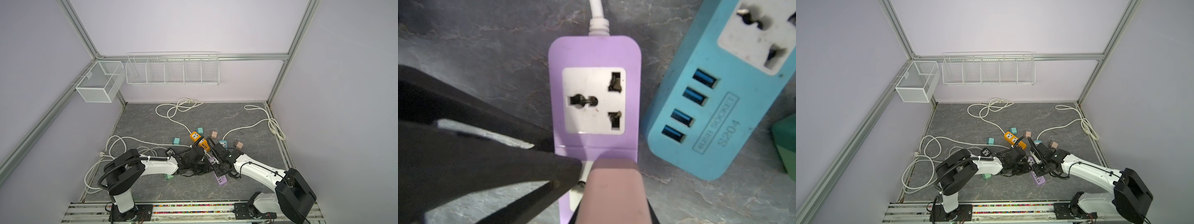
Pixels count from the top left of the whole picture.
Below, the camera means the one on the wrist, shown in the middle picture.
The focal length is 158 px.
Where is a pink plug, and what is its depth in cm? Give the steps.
Position in the image: (611, 199)
Edge pixels: (579, 209), (648, 209)
Size in the image = 648 - 579 = 69 px
Physical size ≈ 2.6 cm
Depth = focal length * physical size / size in the image = 158 * 2.6 / 69 = 6.0 cm
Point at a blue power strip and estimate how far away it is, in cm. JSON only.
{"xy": [725, 102], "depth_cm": 8.2}
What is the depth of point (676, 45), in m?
0.106
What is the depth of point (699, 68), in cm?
7.9
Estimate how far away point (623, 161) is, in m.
0.083
